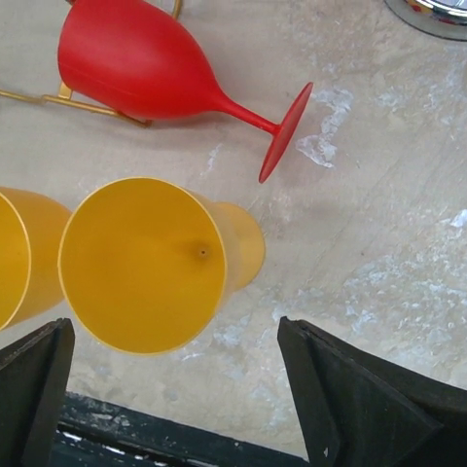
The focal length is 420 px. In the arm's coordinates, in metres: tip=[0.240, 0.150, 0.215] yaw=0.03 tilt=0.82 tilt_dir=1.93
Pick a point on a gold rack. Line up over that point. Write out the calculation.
Gold rack: pixel (51, 97)
Going straight down, the gripper lands at: (261, 262)
Offset right in the image ≈ -0.163 m
Offset up in the image ≈ 0.131 m
Image right, in the arm's axes = (cos(yaw), sin(yaw)) = (cos(0.03), sin(0.03)) = (1.000, 0.030)
Image up, in the arm's axes = (-sin(yaw), cos(yaw)) = (-0.030, 1.000)
Move = offset right × image right + offset up × image up = -0.163 × (1.000, 0.030) + 0.131 × (-0.030, 1.000) = (-0.167, 0.126) m
New position = tip + move = (0.240, 0.150) + (-0.167, 0.126) = (0.073, 0.276) m
Length of the move = √((-0.167)² + 0.126²) = 0.209 m
Lined up already (within 0.02 m)? 0.209 ≥ 0.02, so no
